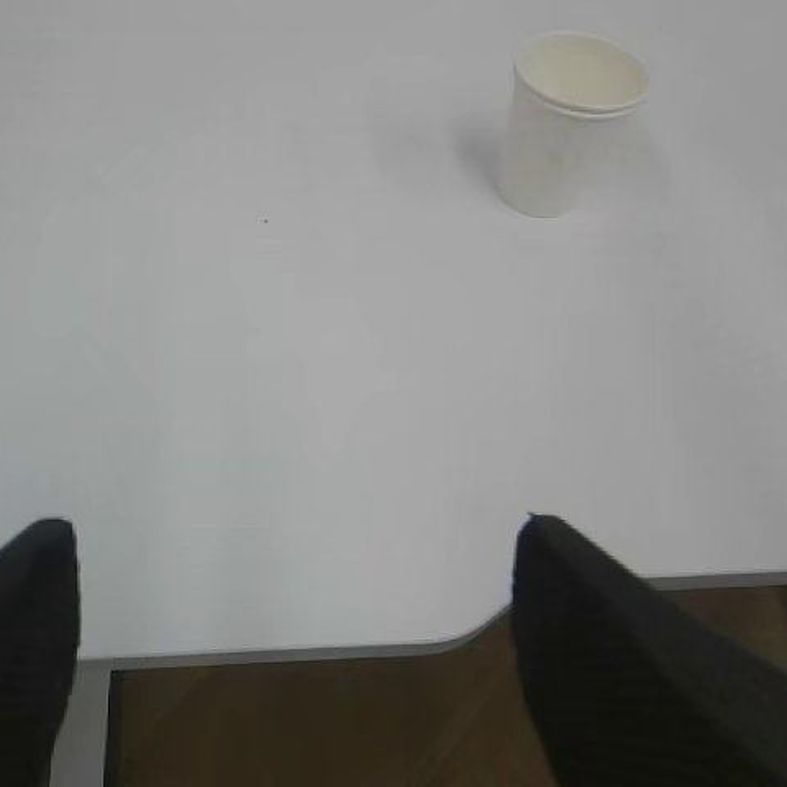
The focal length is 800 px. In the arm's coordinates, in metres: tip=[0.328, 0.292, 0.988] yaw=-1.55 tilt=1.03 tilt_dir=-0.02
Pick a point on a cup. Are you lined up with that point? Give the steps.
Cup: at (571, 122)
Spot straight below the gripper: below the picture
Gap right in the picture: about 0.165 m
Gap up in the picture: about 0.331 m
Picture right, in the arm's axes = (cos(yaw), sin(yaw)) = (cos(-1.55), sin(-1.55)) = (0.021, -1.000)
Picture up, in the arm's axes = (-sin(yaw), cos(yaw)) = (1.000, 0.021)
Move = gap right * picture right + gap up * picture up = 0.165 * (0.021, -1.000) + 0.331 * (1.000, 0.021) = (0.334, -0.158) m
Goal = tip + move = (0.328, 0.292) + (0.334, -0.158) = (0.662, 0.134) m
Distance to move = sqrt(0.334^2 + (-0.158)^2) = 0.369 m
Lined up (within 0.02 m)? 0.369 >= 0.02, so no
